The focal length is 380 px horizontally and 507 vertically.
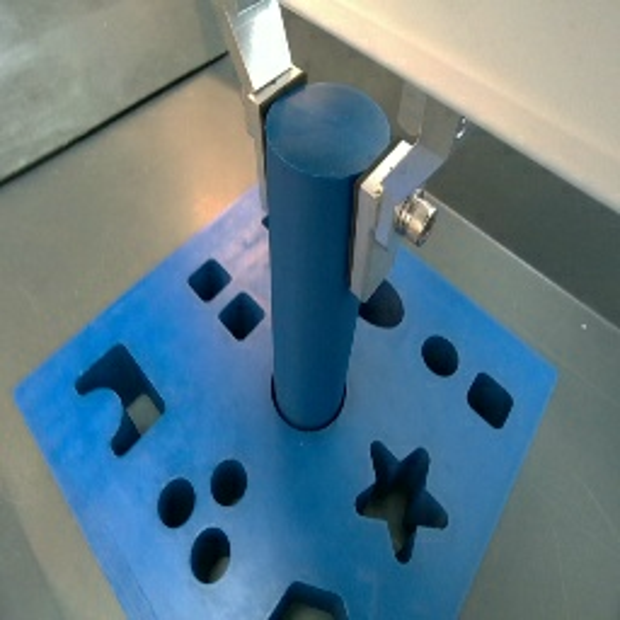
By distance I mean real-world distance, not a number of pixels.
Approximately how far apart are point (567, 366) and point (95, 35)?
52.3 centimetres

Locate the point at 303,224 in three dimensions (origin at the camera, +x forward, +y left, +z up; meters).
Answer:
(0.119, 0.000, 0.020)

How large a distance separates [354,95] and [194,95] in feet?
1.28

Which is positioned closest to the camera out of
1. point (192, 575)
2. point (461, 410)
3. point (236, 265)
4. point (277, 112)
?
point (277, 112)

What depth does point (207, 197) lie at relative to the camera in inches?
14.72

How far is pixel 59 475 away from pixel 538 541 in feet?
0.91

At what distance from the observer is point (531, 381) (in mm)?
226

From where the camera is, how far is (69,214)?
0.36 meters

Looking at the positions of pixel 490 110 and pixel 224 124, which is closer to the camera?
pixel 490 110

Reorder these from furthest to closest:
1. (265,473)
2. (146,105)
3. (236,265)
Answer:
(146,105) → (236,265) → (265,473)

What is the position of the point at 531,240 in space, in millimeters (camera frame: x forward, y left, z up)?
(330, -201, 45)

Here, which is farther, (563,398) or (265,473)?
(563,398)

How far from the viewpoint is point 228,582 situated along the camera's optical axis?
17.2cm

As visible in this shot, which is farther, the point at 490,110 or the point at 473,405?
the point at 473,405

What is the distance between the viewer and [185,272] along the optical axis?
0.26m

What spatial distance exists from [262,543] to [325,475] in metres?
0.04

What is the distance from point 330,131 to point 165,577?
0.16m

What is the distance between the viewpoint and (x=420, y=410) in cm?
21.5

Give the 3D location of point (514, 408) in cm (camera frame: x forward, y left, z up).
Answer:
(21.8, -12.3, -4.3)

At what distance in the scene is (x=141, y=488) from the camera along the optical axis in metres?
0.19

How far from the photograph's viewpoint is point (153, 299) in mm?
246

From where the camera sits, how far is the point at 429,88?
81mm
